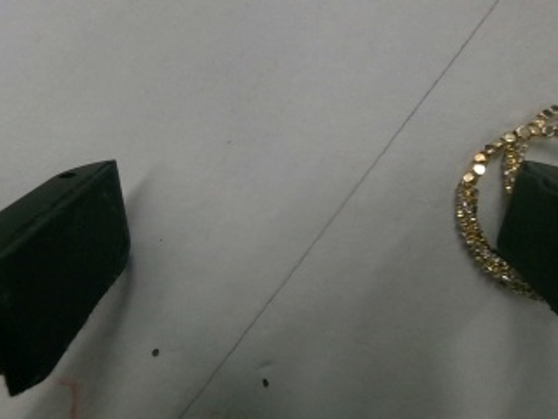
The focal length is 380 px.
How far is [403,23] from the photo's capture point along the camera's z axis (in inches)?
4.16

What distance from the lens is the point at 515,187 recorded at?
77 millimetres

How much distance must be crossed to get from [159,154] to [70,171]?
0.03 meters

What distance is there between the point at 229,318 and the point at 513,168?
81 millimetres

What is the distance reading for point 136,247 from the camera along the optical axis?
3.71 inches

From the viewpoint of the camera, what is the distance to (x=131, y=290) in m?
0.09

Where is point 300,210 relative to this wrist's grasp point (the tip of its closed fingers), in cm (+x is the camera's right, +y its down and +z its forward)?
(-0.2, 0.5, -1.2)

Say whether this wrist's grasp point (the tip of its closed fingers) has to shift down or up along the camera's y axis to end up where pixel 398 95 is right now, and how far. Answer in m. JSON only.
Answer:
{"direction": "up", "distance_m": 0.026}

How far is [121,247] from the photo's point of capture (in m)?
0.08

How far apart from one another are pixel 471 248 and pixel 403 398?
0.04 m

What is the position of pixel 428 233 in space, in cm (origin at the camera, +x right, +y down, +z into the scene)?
(3.7, 0.6, 9.3)

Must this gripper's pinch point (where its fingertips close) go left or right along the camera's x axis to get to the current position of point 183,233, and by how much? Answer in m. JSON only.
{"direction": "left", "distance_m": 0.031}

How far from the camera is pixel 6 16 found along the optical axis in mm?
108

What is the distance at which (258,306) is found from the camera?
0.09 meters

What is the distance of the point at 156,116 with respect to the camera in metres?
0.10

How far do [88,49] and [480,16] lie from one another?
0.11 metres

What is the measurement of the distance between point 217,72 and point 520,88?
0.272 ft

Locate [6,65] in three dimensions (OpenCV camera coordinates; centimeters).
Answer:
(-7.5, -4.0, 10.5)

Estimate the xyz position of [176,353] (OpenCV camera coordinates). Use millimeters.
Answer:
(-24, 34, 89)

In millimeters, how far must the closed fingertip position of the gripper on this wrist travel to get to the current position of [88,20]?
79

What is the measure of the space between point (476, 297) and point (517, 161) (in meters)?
0.04

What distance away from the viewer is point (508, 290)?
0.295 ft
